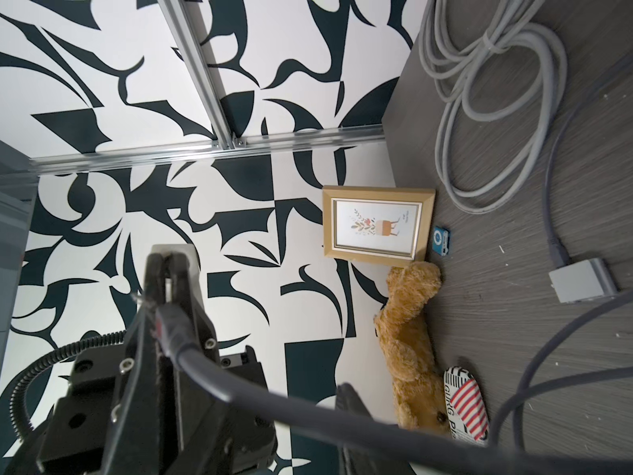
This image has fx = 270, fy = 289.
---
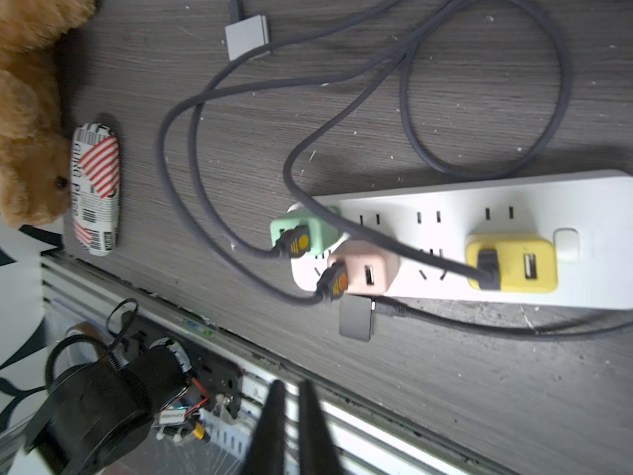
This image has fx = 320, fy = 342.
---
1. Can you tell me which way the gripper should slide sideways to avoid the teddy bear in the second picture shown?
right
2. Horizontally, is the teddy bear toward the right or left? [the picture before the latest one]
right
